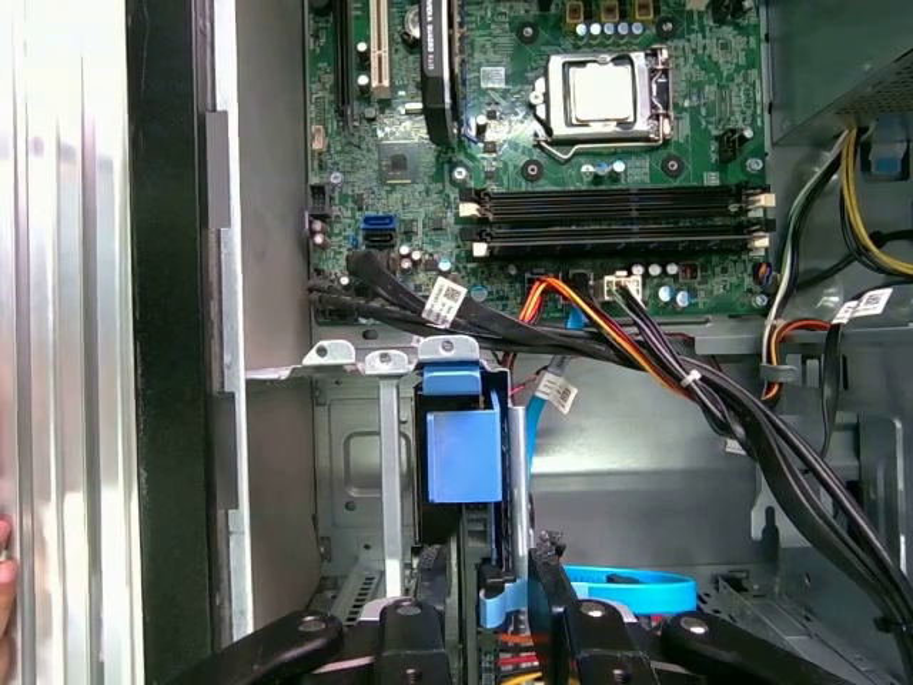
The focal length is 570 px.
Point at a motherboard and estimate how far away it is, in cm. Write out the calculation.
Location: (502, 143)
Edge pixels: (308, 159), (765, 159)
Span in pixels = 765 - 308 = 457 px
Actual span: about 24.4 cm
Depth = focal length * actual span / span in pixels = 570 * 24.4 / 457 = 30.4 cm
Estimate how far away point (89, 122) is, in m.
0.326
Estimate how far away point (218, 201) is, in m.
0.151
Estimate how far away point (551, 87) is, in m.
0.297
